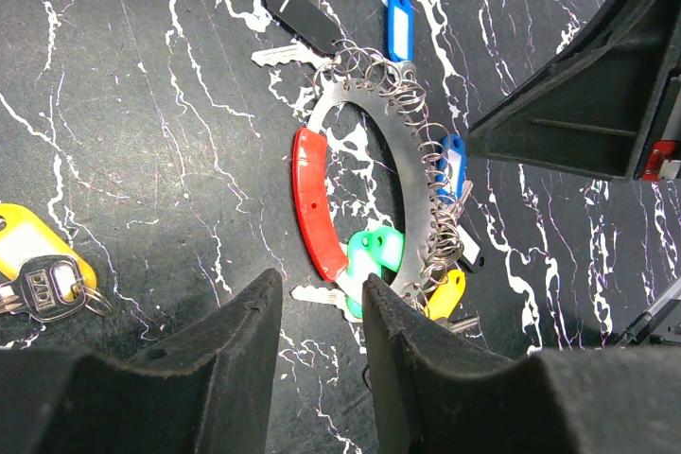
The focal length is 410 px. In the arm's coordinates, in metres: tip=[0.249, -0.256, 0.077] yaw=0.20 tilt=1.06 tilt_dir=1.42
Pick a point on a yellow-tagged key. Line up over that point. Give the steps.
Yellow-tagged key: at (11, 238)
Spot straight below the gripper: (255, 276)
Error right in the image ≈ -0.097 m
Error up in the image ≈ 0.015 m
Image right, in the arm's axes = (cos(yaw), sin(yaw)) = (cos(0.20), sin(0.20)) = (0.980, 0.199)
Image up, in the arm's axes = (-sin(yaw), cos(yaw)) = (-0.199, 0.980)
Move = error right × image right + error up × image up = -0.097 × (0.980, 0.199) + 0.015 × (-0.199, 0.980) = (-0.098, -0.005) m
Goal = tip + move = (0.249, -0.256) + (-0.098, -0.005) = (0.151, -0.261) m
Length of the move = √((-0.098)² + (-0.005)²) = 0.098 m
Lined up before moving (within 0.02 m)? 0.098 ≥ 0.02, so no
